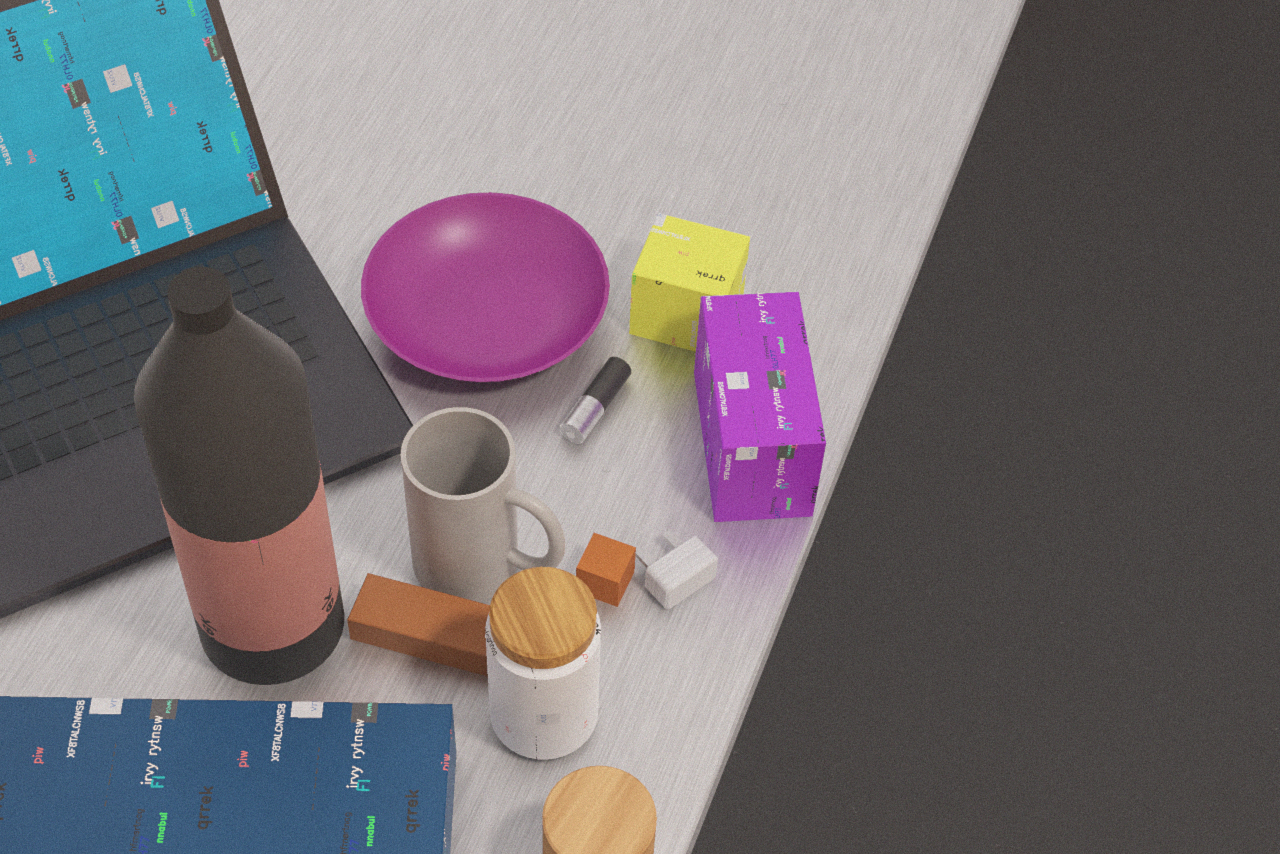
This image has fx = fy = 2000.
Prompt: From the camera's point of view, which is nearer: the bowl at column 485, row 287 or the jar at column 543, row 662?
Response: the jar

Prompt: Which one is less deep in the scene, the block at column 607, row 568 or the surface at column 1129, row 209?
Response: the block at column 607, row 568

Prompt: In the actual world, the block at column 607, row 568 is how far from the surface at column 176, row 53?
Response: 0.46 metres

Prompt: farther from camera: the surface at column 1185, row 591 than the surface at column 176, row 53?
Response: yes

